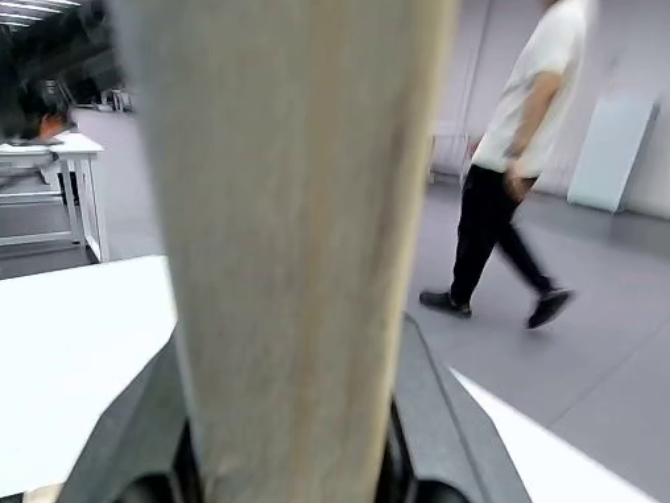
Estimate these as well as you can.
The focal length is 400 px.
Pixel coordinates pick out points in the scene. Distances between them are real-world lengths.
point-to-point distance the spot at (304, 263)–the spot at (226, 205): 1.1 cm
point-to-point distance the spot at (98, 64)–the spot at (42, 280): 58.1 cm
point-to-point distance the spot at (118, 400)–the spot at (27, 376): 49.5 cm
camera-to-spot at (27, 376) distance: 42.2 cm
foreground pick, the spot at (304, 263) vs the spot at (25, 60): the spot at (304, 263)
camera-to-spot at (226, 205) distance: 4.2 cm
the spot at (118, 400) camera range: 6.0 cm
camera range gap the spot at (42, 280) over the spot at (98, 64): 42.6 cm
